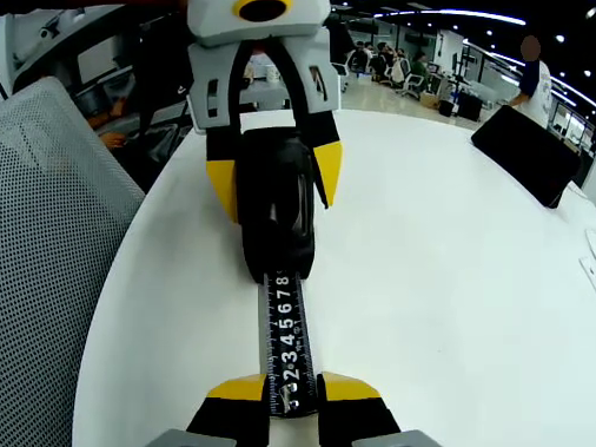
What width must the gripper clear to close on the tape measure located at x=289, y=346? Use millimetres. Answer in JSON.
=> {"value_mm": 22}
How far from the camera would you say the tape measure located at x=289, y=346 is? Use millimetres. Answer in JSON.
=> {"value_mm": 127}
